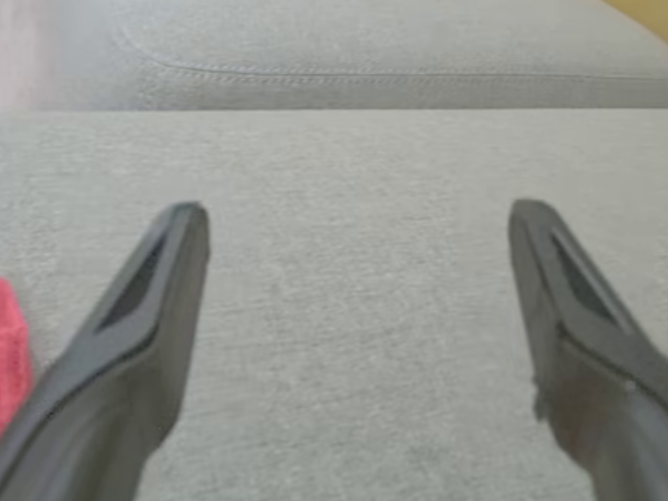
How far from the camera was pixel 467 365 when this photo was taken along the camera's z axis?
0.235 m

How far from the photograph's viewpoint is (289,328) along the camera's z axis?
235mm

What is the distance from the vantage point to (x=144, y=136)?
334 mm

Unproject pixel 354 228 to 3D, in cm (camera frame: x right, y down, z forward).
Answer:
(0.8, -0.9, 28.9)

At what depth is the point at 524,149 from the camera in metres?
0.375

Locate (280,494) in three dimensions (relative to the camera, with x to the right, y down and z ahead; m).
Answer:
(-0.013, 0.058, 0.189)

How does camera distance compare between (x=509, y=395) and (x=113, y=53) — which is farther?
(x=113, y=53)

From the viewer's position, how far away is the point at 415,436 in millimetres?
209

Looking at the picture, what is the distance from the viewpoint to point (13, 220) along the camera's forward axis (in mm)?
262

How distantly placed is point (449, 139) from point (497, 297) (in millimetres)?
128

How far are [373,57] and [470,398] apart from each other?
382mm

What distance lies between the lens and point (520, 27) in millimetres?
625

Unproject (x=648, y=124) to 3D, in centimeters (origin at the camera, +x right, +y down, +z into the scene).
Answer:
(18.8, -7.5, 43.9)

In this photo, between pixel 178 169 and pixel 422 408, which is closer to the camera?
pixel 422 408

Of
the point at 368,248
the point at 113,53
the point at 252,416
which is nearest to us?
the point at 252,416

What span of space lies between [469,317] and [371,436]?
6.4cm

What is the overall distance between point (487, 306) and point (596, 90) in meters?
0.431

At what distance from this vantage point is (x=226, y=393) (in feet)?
0.693

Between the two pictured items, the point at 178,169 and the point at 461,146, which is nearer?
the point at 178,169

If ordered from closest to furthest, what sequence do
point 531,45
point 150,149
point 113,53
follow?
point 150,149 < point 113,53 < point 531,45

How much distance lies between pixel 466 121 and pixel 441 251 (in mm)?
136

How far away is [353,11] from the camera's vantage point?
1.925 feet

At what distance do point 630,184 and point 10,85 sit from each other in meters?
1.024
